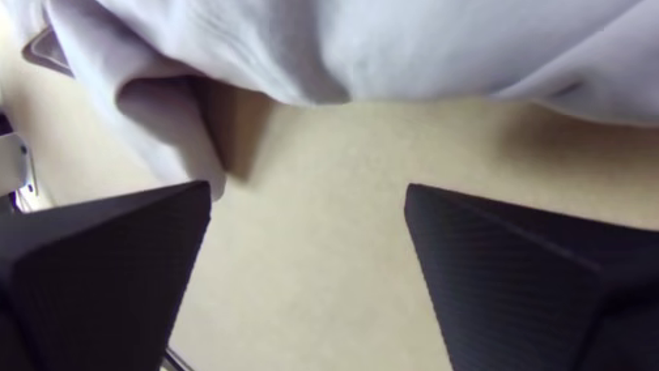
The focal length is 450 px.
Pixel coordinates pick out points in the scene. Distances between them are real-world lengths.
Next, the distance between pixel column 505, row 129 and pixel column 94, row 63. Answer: 13.1 cm
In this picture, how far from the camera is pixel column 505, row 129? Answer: 11.9 cm
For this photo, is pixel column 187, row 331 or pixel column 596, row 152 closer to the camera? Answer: pixel column 596, row 152
